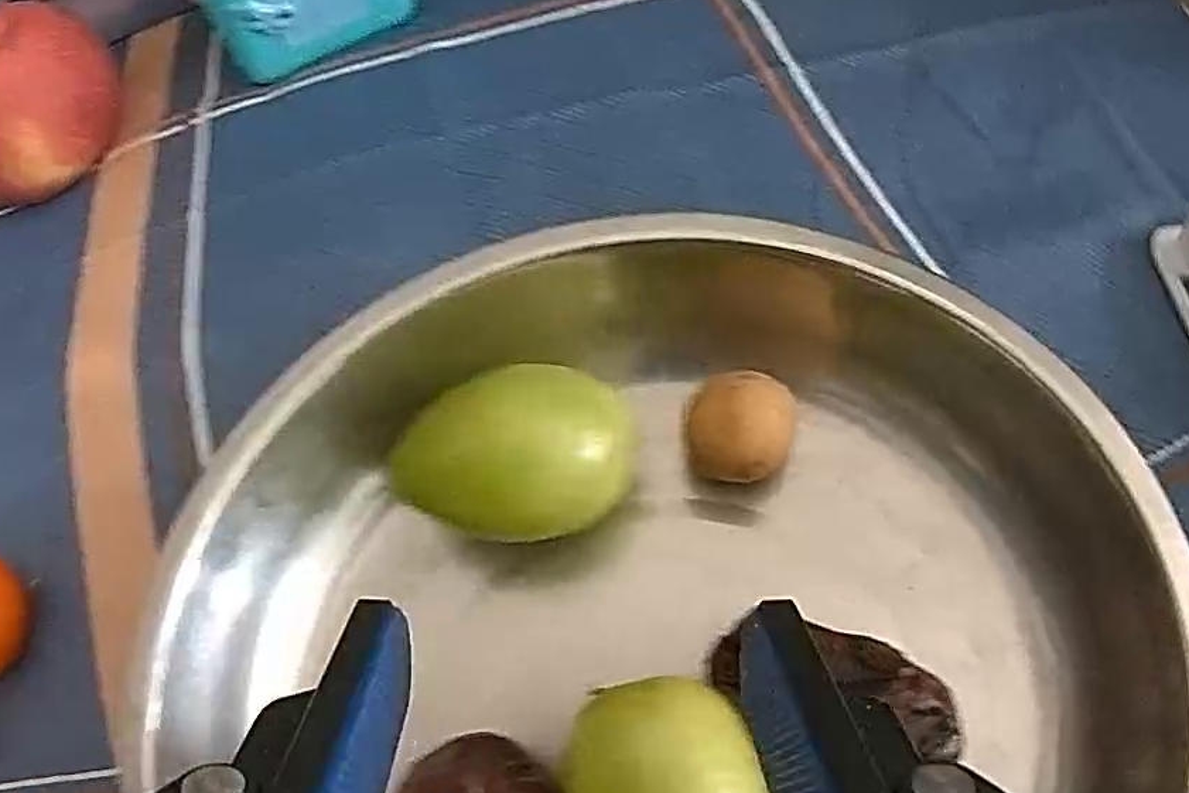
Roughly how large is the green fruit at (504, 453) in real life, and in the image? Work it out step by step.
Physical span ≈ 5.3 cm
Opposite edges: (392, 453), (632, 453)
Span in pixels = 632 - 392 = 240 px
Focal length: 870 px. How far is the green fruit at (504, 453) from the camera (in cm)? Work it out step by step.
Distance from the camera = focal length × physical span / span in pixels = 870 × 5.3 / 240 = 19.2 cm
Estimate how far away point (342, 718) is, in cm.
8.8
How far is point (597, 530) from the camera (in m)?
0.20
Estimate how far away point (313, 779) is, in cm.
7.8
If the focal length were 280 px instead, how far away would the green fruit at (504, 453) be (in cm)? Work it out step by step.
Distance from the camera = focal length × physical span / span in pixels = 280 × 5.3 / 240 = 6.2 cm
